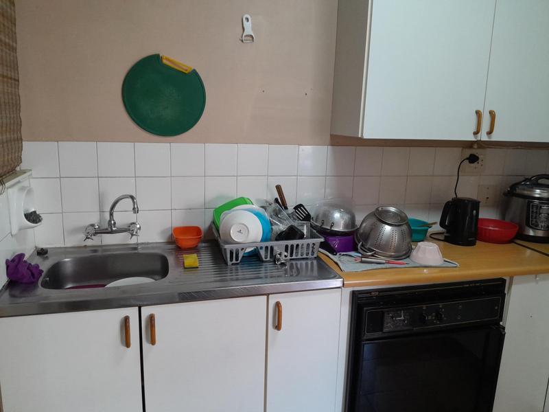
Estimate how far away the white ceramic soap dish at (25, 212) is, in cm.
160.8
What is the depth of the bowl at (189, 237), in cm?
185.1
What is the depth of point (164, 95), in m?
1.768
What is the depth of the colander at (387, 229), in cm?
178.3
